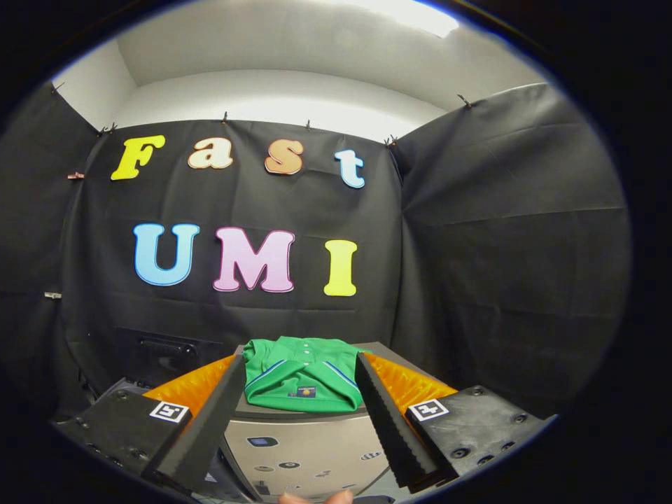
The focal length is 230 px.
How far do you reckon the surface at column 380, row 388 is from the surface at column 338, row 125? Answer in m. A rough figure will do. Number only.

1.59

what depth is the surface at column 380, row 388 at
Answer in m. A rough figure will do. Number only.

0.09

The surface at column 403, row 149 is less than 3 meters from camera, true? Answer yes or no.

yes

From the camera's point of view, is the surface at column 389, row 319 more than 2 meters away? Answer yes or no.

no

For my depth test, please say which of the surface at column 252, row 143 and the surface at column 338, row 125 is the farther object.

surface at column 338, row 125

